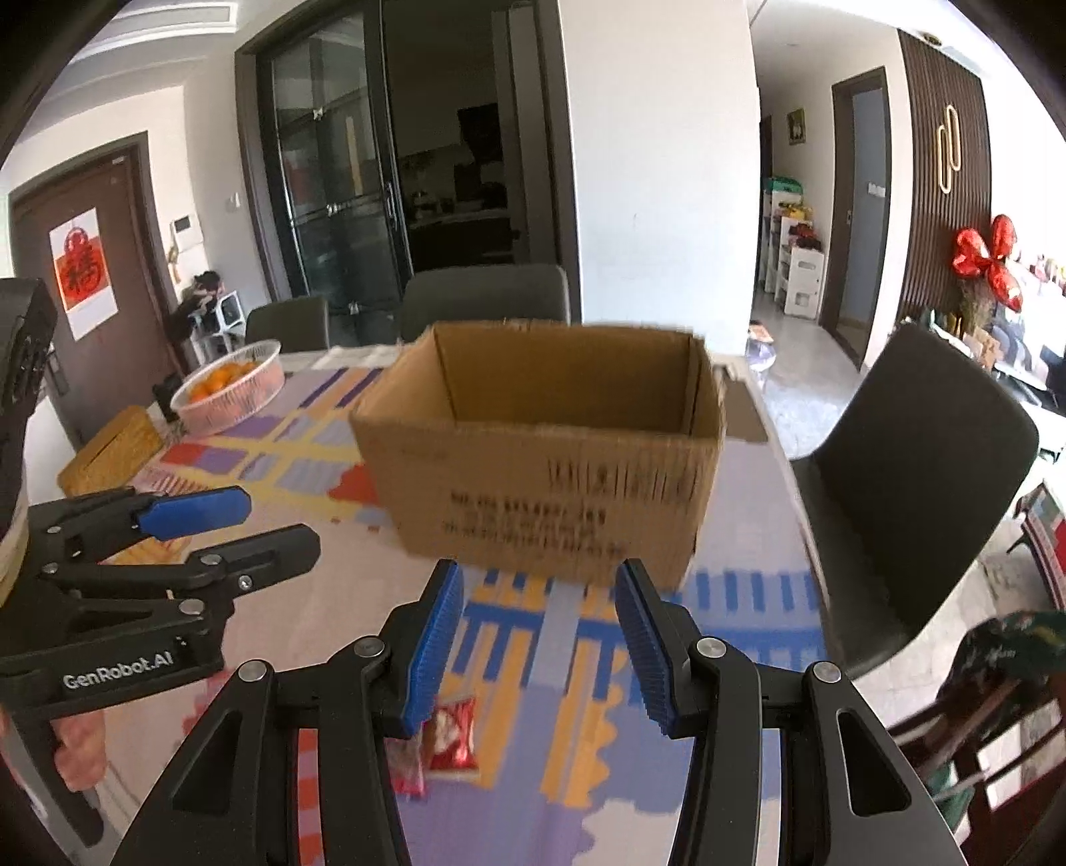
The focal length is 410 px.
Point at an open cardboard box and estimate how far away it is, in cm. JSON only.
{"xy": [553, 466], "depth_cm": 22.9}
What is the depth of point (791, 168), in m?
2.677
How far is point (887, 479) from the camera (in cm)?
49.6
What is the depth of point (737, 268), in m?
1.146
